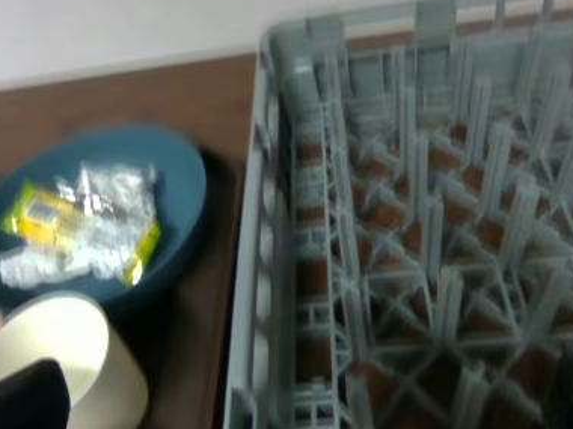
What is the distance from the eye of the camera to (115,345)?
0.911ft

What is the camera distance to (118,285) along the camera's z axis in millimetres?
384

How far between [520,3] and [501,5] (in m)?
0.028

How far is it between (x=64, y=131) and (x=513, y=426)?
20.34 inches

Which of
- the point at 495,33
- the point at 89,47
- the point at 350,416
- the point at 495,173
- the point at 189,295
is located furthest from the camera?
the point at 89,47

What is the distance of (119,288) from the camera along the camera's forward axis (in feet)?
1.250

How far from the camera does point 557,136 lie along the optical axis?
40.1 cm

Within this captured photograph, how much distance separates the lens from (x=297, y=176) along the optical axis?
0.421 metres

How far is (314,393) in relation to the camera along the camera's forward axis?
297 millimetres

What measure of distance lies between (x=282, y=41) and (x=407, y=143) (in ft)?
0.467

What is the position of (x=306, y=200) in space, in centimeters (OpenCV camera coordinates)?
(1.7, -1.1, 40.3)

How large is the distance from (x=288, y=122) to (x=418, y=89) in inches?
4.96

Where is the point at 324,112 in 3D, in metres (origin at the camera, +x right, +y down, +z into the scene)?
(0.037, -0.098, 0.468)

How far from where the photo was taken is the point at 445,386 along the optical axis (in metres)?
0.296

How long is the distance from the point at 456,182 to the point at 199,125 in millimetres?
268

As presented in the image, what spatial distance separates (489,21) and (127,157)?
13.50 inches

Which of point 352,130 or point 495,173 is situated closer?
point 495,173

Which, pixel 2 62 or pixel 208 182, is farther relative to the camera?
pixel 2 62

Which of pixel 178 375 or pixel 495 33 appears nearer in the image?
pixel 178 375

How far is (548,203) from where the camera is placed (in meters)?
0.361

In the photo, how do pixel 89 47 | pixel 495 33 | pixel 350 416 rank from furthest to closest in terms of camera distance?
pixel 89 47
pixel 495 33
pixel 350 416

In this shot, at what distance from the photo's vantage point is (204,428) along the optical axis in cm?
30.9

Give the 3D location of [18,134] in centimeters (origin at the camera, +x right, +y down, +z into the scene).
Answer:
(-30.6, -9.1, 56.6)
